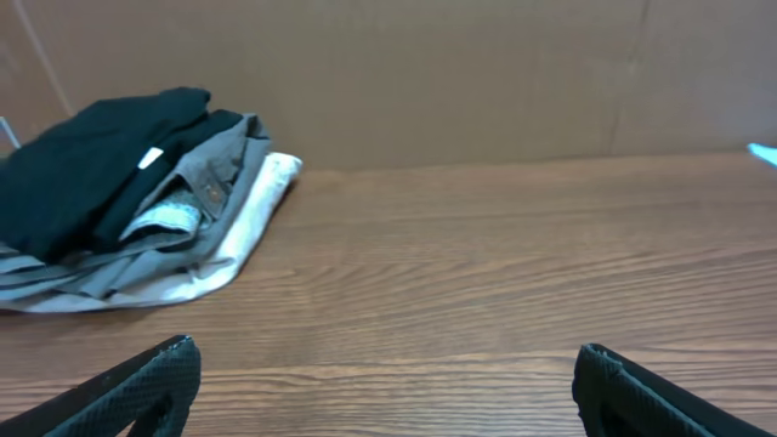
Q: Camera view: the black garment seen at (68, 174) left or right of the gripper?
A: left
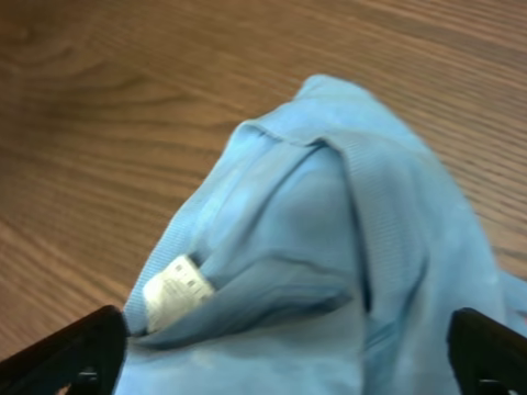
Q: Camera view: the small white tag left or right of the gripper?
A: left
